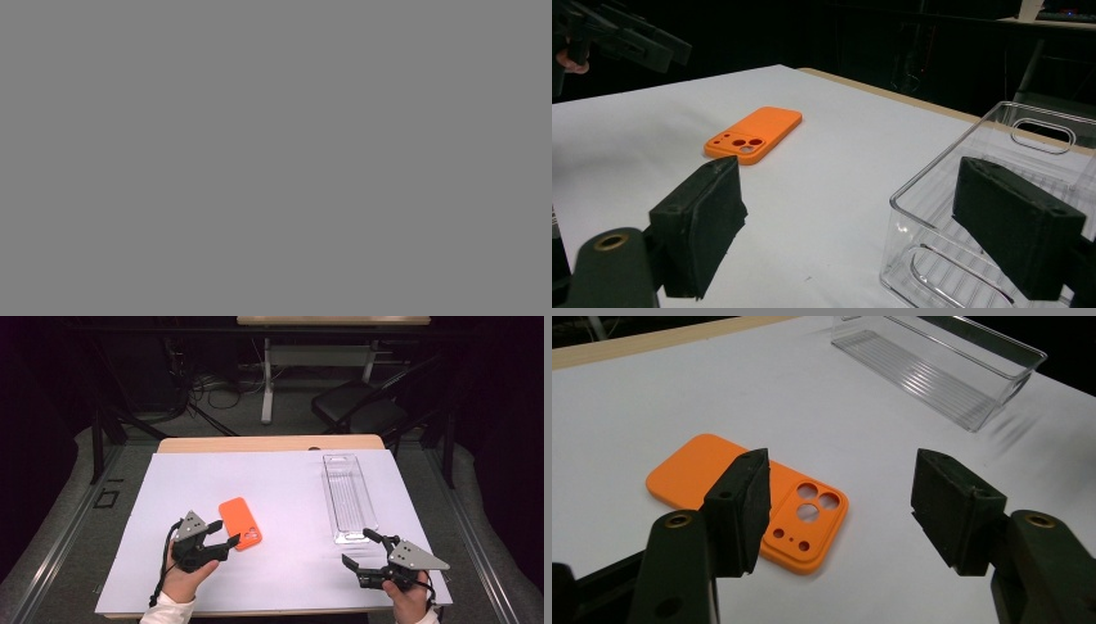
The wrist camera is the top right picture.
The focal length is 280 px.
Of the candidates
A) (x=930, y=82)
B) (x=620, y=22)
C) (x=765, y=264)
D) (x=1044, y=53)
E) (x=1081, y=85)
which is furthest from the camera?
(x=930, y=82)

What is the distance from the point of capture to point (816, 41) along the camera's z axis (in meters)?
1.571

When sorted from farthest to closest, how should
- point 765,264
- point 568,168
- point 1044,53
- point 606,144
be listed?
point 1044,53 → point 606,144 → point 568,168 → point 765,264

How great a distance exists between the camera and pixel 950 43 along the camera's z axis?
1773 mm

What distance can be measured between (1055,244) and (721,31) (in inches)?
46.12

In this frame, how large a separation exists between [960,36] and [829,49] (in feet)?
2.620

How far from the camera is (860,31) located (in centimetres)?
165.0

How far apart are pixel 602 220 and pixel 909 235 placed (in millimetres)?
260

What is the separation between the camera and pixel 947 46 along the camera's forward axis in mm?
1792

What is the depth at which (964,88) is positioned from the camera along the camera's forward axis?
5.473 ft

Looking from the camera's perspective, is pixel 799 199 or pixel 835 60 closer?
pixel 799 199

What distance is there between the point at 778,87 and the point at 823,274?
0.444m

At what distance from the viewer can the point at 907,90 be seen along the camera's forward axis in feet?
6.798

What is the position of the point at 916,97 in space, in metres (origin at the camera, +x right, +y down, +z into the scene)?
(0.716, -0.433, 2.130)

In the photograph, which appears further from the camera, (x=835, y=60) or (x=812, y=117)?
(x=835, y=60)

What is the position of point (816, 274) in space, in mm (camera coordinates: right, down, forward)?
(-5, 89, 203)

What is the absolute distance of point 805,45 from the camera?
1.534 meters

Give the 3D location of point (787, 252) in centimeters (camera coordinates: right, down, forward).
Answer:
(-2.8, 7.8, 22.0)

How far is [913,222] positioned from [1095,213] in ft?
0.789

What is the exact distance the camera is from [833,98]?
1.744 feet

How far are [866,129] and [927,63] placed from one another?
1.838m

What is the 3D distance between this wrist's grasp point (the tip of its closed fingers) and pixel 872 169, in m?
0.219

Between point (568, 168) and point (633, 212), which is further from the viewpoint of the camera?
point (568, 168)

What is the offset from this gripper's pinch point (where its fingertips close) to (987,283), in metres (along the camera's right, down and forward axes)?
(0.069, 0.055, 0.019)

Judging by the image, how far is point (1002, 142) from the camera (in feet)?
1.119

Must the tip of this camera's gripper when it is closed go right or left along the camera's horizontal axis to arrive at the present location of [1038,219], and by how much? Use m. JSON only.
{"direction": "right", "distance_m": 0.043}

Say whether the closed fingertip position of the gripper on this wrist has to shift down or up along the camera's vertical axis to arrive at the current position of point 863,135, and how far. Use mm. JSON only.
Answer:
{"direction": "up", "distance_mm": 33}
